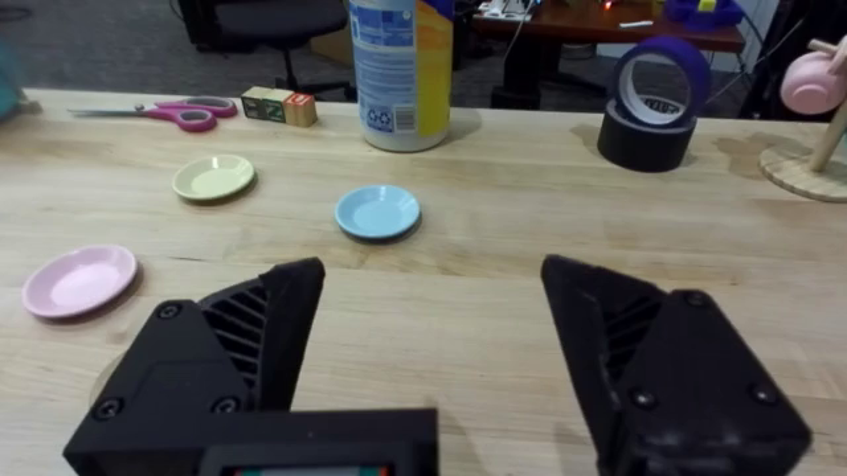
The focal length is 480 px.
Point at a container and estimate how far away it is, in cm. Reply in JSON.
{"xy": [401, 28], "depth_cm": 46.1}
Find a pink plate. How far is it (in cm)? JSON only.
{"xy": [86, 277], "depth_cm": 39.1}
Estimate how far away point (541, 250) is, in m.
0.427
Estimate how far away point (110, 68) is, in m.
2.903
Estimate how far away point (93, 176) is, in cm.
51.1
